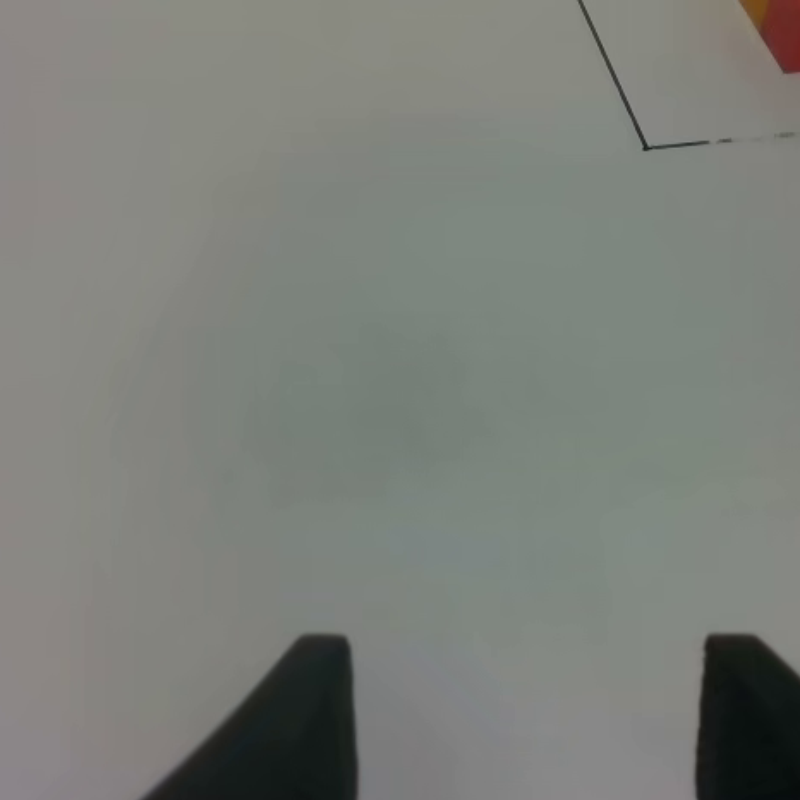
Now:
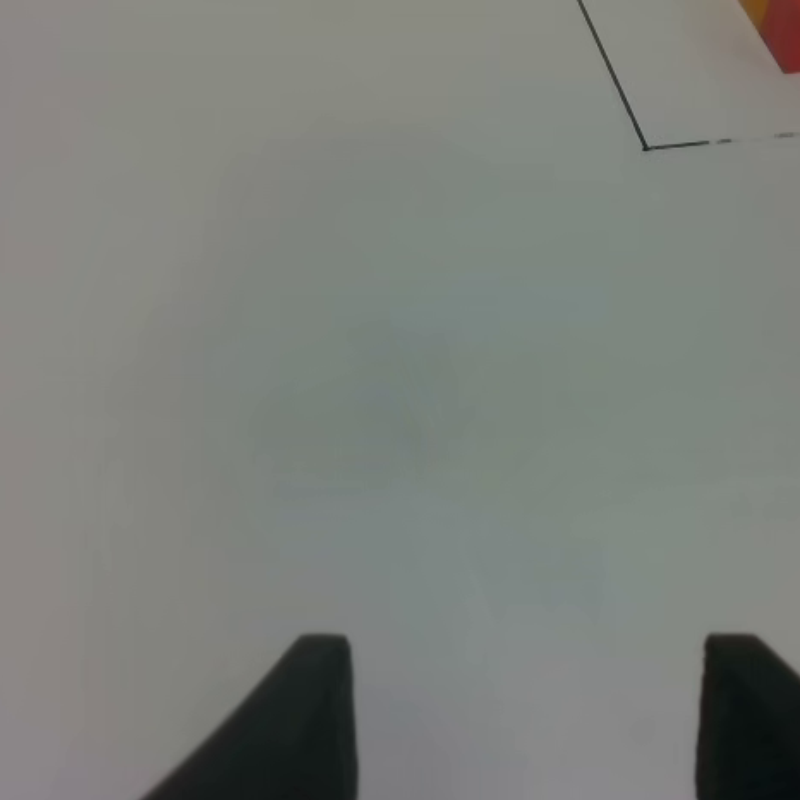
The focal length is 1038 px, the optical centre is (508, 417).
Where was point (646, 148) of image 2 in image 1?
[646, 148]
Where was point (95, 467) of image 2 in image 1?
[93, 468]
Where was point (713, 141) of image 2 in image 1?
[713, 141]
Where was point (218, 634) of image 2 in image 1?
[217, 635]
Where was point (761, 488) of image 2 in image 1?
[763, 487]
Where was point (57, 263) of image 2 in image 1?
[56, 264]
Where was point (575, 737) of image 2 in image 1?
[577, 737]
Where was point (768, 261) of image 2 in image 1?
[769, 260]
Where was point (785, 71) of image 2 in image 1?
[785, 70]
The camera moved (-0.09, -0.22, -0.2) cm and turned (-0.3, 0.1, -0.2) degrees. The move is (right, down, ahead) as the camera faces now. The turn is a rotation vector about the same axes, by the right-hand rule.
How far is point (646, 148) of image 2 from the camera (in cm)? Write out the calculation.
In image 1: (646, 148)
Lens distortion: small
With the camera's turn undone = (646, 148) rotated by (0.3, -0.1, 0.2) degrees = (645, 143)
Shift in y = 143 - 148 = -5 px, too small to triangulate
Depth ≈ 54.3 cm
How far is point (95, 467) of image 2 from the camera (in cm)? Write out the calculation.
In image 1: (93, 468)
Lens distortion: small
With the camera's turn undone = (93, 468) rotated by (0.3, -0.1, 0.2) degrees = (91, 461)
Shift in y = 461 - 467 = -6 px, too small to triangulate
Depth ≈ 39.4 cm
